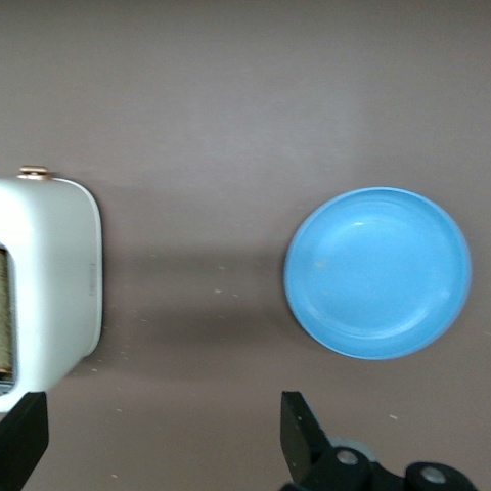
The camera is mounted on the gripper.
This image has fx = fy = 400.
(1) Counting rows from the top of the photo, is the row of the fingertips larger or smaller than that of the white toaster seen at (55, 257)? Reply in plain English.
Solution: The row number is larger for the fingertips.
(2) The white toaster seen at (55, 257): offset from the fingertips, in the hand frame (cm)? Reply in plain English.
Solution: You'd move 11.7 cm to the left, 3.7 cm up and 21.4 cm forward.
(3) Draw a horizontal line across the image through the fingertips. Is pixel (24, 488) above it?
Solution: No.
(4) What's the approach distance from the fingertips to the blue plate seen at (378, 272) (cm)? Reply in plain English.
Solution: 29.8 cm along the approach axis.
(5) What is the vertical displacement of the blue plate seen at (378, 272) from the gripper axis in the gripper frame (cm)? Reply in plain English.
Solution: You need 1.0 cm up.
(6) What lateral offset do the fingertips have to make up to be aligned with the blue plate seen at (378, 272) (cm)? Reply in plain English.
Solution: 22.9 cm to the right or so.
